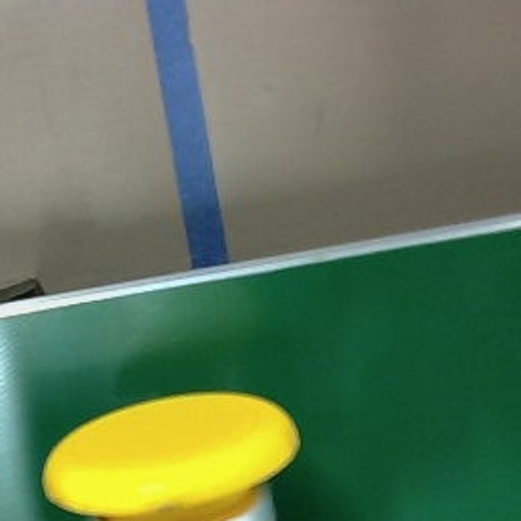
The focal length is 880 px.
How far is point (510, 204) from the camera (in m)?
0.228
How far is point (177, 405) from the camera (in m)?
0.159
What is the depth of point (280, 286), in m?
0.166
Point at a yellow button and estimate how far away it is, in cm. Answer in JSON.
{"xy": [179, 463], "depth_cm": 13.5}
